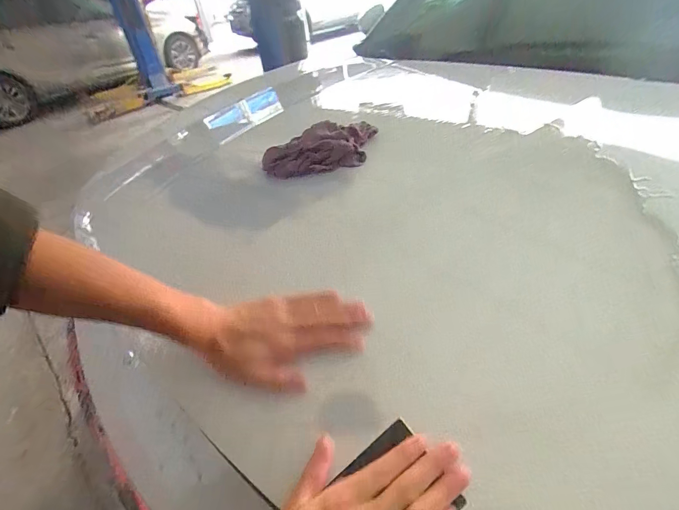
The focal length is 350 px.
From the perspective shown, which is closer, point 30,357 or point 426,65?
point 426,65

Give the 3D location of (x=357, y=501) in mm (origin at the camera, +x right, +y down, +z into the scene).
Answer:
(14, 188, 266)

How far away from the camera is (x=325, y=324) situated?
366 millimetres

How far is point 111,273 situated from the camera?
0.336 meters

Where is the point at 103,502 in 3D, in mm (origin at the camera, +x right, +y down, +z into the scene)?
(-796, 835, 1173)

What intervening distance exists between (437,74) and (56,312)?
1.330m

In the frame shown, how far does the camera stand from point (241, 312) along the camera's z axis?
1.216 ft

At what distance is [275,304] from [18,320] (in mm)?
1892

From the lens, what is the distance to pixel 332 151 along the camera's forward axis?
570mm

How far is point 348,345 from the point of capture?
1.176 feet

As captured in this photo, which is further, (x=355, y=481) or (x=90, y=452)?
(x=90, y=452)

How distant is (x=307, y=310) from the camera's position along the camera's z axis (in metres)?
0.370

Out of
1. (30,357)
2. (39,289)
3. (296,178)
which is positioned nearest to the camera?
(39,289)

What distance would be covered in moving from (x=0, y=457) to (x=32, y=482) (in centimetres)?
18.0

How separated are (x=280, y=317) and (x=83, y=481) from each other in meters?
1.394

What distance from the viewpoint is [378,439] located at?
1.026 ft

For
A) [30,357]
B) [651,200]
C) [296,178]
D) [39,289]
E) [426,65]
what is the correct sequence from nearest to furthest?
[39,289] → [651,200] → [296,178] → [426,65] → [30,357]

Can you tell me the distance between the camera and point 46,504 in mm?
1162

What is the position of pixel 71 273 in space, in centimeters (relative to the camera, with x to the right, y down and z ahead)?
(-24.9, 1.8, 32.4)

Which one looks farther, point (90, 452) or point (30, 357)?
point (30, 357)

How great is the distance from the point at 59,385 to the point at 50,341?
26.7 cm

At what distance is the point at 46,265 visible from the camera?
313mm

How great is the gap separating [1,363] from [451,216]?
2.009 metres
